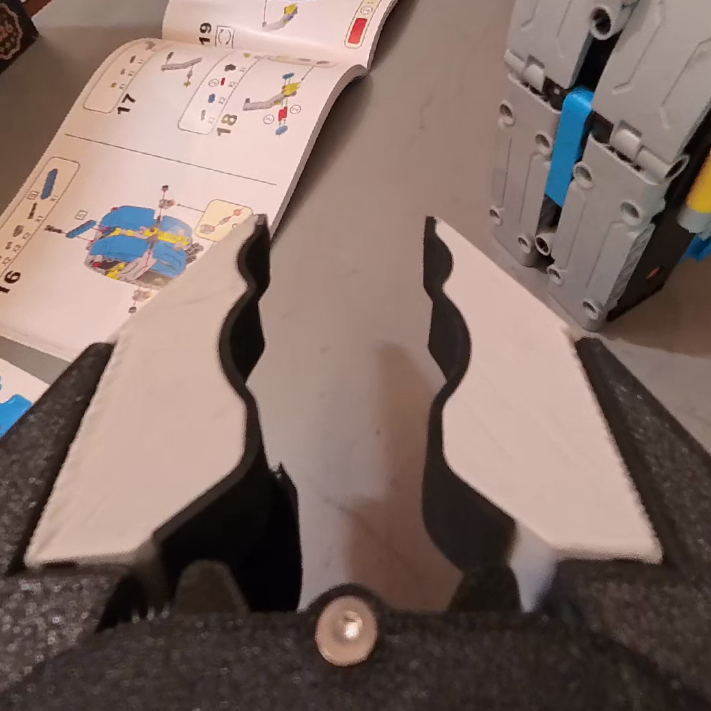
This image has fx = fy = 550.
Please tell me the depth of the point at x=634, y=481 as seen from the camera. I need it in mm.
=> Looks like 73 mm.
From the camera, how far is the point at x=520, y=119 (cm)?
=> I'd estimate 15.0 cm.
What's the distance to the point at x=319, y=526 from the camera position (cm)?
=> 17.4 cm, roughly.
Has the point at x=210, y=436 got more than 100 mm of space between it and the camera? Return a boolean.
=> False
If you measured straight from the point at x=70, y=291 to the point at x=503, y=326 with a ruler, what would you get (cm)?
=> approx 18.9 cm
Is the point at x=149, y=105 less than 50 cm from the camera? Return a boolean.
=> True
